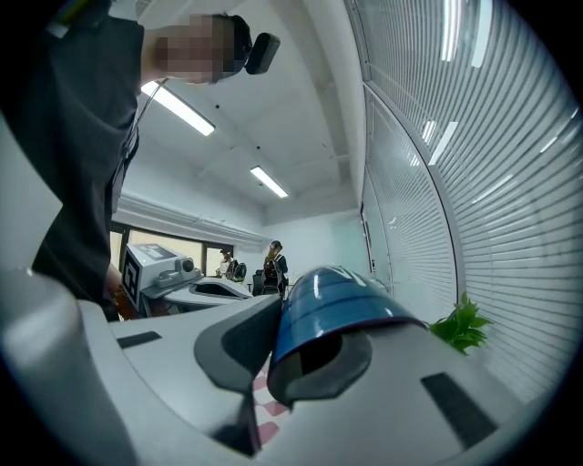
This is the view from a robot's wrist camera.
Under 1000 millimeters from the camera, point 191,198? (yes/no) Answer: No.
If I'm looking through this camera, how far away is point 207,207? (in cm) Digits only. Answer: 289
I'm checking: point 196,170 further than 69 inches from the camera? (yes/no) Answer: Yes.
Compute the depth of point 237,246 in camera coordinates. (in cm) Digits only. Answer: 388
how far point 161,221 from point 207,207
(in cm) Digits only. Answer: 107
